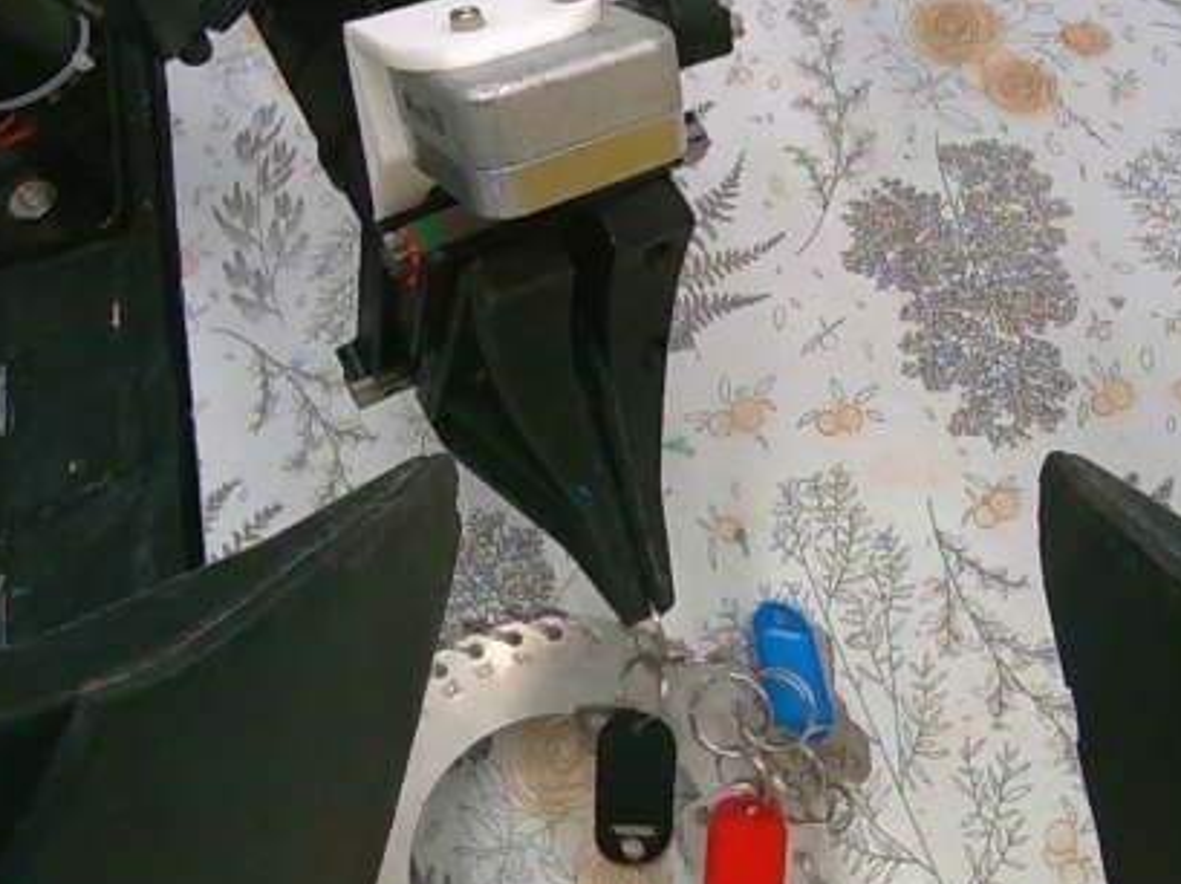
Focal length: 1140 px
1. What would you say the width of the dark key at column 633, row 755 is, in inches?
It measures about 0.8 in.
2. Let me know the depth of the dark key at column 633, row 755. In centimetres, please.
About 31.0 cm.
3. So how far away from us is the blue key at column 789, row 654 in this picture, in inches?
Depth: 13.6 in.
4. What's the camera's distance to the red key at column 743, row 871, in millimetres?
Depth: 303 mm.
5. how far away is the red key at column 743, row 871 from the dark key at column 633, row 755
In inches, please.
That's roughly 1.7 in.
